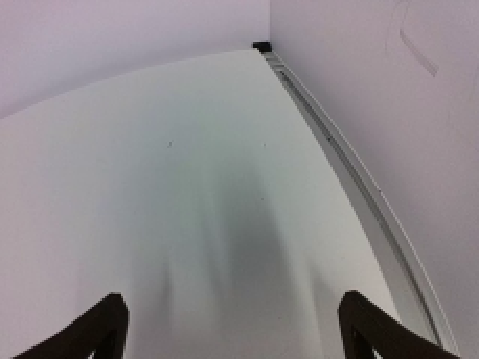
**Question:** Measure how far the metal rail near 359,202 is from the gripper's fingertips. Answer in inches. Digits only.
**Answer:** 5.8

